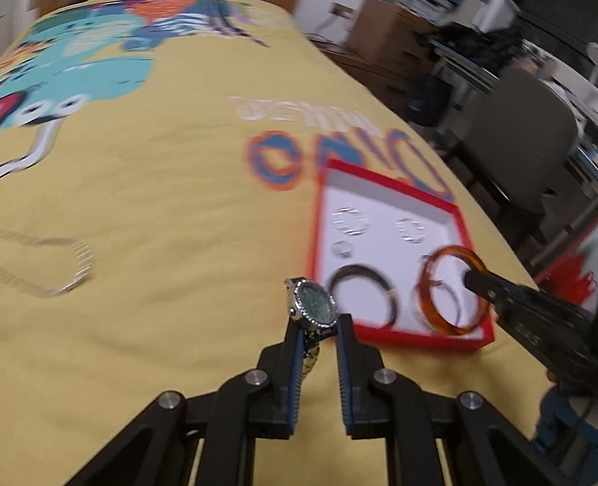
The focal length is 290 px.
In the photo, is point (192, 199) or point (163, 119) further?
point (163, 119)

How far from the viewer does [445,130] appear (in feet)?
5.486

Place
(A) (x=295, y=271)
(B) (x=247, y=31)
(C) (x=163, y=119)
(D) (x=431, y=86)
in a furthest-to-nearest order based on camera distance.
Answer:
(D) (x=431, y=86) → (B) (x=247, y=31) → (C) (x=163, y=119) → (A) (x=295, y=271)

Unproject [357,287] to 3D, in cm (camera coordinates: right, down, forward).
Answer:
(5.7, 4.3, 27.3)

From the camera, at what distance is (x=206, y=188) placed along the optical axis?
0.287 metres

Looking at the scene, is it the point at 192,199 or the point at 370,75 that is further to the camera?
the point at 370,75

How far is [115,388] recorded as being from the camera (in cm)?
15.5

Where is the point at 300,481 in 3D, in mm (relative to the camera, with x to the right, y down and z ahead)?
(-3, 168, 149)

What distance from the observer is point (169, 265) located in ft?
0.736

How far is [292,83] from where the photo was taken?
0.562 meters

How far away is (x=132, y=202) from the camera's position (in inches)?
9.77

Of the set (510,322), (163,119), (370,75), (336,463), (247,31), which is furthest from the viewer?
(370,75)

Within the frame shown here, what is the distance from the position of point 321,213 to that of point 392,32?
160.2 centimetres

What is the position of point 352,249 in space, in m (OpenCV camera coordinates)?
(0.058, 0.006, 0.302)

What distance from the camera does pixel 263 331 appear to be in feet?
0.711

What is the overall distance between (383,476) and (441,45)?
166.7 cm

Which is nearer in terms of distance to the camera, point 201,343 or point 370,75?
point 201,343

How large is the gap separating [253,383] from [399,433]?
1.62 inches

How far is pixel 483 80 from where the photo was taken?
974 mm

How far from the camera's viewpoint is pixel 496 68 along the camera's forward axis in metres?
0.941

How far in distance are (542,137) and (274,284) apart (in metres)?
0.983

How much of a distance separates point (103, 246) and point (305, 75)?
62.5 cm
